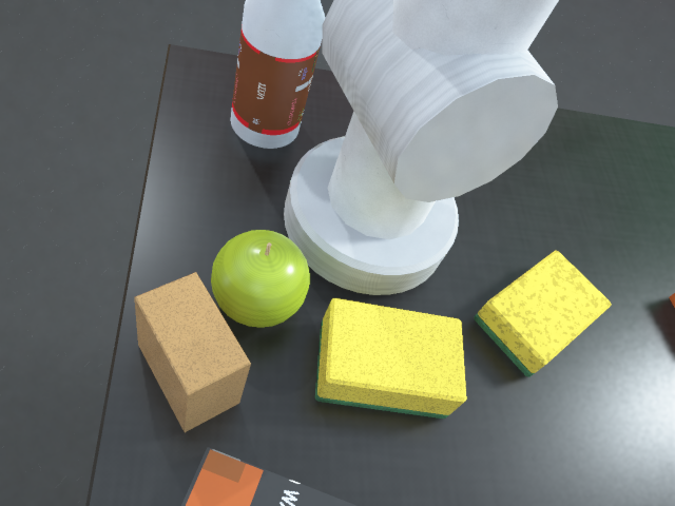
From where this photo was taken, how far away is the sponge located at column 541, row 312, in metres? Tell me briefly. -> 0.422 metres, roughly.
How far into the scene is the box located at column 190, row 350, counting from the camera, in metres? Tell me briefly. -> The box located at column 190, row 350 sits about 0.310 metres away.
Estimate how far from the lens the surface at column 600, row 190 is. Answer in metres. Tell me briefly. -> 0.546 metres from the camera.
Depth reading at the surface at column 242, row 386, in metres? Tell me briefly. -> The surface at column 242, row 386 sits about 0.338 metres away.
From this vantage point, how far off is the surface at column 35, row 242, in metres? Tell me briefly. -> Close to 1.091 metres.
